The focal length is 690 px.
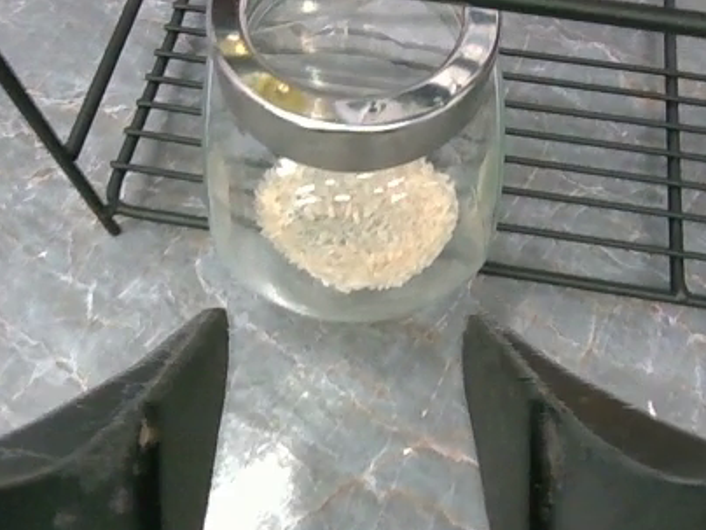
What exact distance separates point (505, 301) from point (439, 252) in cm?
8.8

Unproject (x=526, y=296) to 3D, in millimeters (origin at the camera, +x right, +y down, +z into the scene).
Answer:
(65, 12, 257)

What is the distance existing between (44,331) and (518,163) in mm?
193

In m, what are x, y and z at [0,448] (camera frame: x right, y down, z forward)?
(-0.042, 0.022, 0.081)

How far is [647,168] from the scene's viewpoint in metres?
0.275

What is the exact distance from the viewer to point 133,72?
0.299 meters

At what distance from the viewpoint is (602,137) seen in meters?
0.282

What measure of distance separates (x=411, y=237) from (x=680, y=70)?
18.8cm

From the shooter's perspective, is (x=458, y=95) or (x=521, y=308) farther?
(x=521, y=308)

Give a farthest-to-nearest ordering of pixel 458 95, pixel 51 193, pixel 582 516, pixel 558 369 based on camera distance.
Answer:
1. pixel 51 193
2. pixel 458 95
3. pixel 558 369
4. pixel 582 516

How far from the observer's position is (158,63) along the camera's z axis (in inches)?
11.34

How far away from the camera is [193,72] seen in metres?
0.298

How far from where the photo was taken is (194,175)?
0.269m

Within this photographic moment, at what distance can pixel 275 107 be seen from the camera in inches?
5.70

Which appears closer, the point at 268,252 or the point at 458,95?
the point at 458,95

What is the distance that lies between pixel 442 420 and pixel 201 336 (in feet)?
0.433

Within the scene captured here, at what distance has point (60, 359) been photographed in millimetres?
249

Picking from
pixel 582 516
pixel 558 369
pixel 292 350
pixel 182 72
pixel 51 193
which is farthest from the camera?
pixel 182 72

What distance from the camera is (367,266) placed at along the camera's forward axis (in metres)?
0.172

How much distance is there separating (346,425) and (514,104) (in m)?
0.148

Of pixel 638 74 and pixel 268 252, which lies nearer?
pixel 268 252

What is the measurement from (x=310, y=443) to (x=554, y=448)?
0.161 metres

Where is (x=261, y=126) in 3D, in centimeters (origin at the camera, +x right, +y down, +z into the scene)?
(-2.0, -3.1, 15.1)
